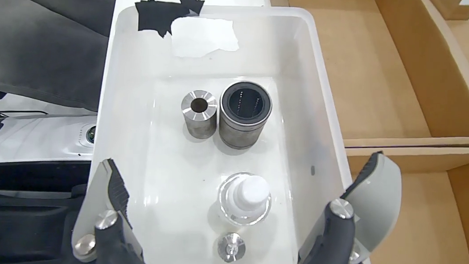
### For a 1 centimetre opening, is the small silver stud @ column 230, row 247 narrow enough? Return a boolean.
False

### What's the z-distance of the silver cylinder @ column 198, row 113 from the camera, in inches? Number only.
8.9

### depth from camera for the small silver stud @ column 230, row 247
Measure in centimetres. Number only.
18.4

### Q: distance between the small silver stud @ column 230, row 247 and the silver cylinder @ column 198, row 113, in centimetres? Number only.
13.4

